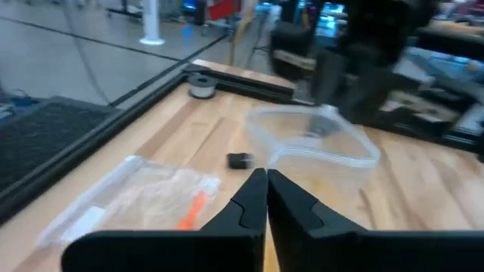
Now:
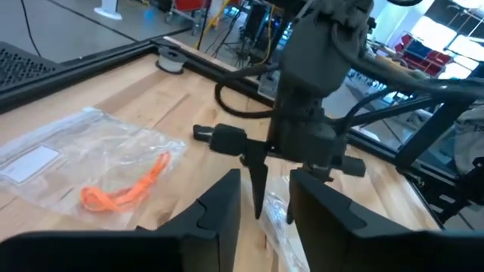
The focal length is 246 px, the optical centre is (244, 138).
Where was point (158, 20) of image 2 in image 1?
[195, 34]
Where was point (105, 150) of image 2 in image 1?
[144, 201]
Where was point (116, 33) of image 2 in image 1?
[161, 57]
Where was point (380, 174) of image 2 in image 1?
[455, 169]
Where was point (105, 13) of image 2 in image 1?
[149, 42]
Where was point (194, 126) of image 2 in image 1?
[228, 155]
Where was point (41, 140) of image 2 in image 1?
[92, 199]
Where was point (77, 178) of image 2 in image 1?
hidden
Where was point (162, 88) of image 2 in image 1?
[195, 119]
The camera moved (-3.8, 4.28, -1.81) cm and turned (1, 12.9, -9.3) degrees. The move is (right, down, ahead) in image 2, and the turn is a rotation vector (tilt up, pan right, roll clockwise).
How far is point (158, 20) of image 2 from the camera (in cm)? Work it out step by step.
Same point in image 1: (195, 34)
Lens distortion: small
Corrected for the turn = (195, 34) rotated by (-1, -12.9, 9.3) degrees = (153, 21)
Parallax in x = 153 - 158 = -5 px, too small to triangulate
Depth ≈ 373.2 cm
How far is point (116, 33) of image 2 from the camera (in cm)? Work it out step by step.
Same point in image 1: (161, 57)
Lens distortion: small
Corrected for the turn = (161, 57) rotated by (-1, -12.9, 9.3) degrees = (110, 35)
Parallax in x = 110 - 116 = -6 px, too small to triangulate
Depth ≈ 267.1 cm
